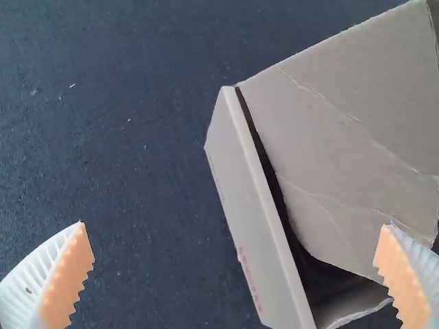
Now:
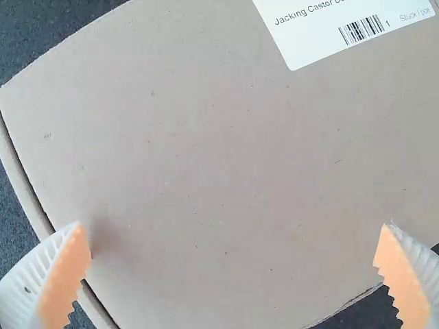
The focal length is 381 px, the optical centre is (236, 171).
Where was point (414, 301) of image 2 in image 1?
on the gripper
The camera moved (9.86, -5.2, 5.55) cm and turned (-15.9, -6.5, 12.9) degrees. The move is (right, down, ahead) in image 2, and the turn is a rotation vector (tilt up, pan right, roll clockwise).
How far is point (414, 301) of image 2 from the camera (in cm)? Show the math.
Match in image 1: it moves with the camera, so can't triangulate
Estimated depth ≈ 9.2 cm
